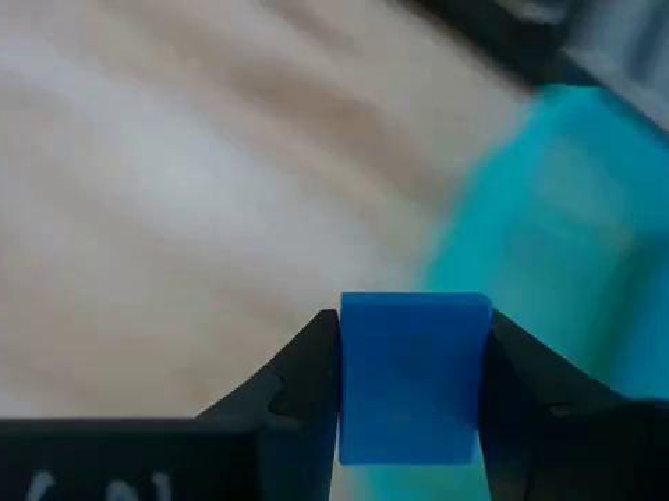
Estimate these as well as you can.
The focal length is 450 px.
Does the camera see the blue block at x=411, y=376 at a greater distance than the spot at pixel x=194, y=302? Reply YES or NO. NO.
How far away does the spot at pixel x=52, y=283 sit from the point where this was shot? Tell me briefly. 190 millimetres or so.
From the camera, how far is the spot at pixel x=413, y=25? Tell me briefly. Approximately 244 millimetres.
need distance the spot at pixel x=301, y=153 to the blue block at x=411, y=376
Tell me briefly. About 157 millimetres apart.
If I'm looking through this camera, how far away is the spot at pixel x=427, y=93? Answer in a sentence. Its depth is about 242 millimetres.
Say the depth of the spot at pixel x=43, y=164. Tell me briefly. Somewhere near 194 millimetres.
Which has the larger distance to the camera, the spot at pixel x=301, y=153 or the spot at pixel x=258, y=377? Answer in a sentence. The farther one is the spot at pixel x=301, y=153.
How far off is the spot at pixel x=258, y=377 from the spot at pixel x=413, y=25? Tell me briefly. About 231 millimetres apart.
